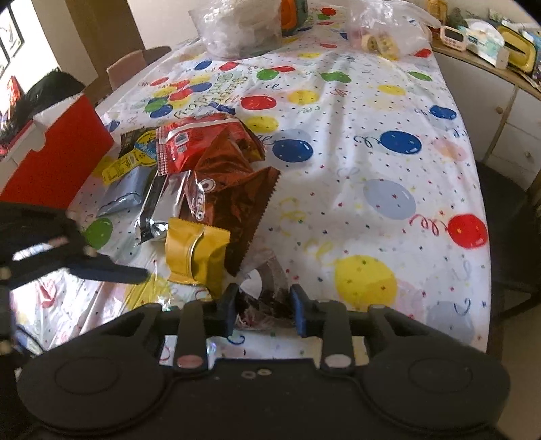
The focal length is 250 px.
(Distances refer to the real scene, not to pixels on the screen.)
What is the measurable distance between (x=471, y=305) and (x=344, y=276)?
0.109 m

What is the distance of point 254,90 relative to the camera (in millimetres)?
338

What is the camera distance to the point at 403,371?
0.157 ft

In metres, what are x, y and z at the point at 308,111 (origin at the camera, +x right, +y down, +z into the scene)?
(0.054, -0.147, 0.286)

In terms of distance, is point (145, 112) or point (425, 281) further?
point (145, 112)

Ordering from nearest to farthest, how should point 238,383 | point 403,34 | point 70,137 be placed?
point 238,383 < point 70,137 < point 403,34

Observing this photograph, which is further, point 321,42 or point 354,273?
point 321,42

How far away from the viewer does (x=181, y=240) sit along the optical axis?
17.5cm

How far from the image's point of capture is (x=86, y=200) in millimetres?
273

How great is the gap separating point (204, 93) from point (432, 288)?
16.12 inches

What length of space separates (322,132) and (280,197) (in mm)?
102

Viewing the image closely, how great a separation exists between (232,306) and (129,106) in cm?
48.9

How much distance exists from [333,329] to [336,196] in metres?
0.155

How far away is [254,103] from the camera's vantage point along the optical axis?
317 millimetres

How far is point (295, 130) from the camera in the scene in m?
0.270

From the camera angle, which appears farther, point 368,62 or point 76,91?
point 76,91

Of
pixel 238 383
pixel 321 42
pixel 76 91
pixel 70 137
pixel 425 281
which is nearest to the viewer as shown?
pixel 238 383

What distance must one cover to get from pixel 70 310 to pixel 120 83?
0.824m

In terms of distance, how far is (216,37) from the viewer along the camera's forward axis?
1.318 ft

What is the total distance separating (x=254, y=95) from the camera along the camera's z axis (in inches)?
12.93

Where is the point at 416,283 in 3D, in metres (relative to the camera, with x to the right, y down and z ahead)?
(0.112, 0.039, 0.159)

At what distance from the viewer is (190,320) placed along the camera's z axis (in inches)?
3.10

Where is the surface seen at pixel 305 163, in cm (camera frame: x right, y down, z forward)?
(3.9, -6.5, 23.8)
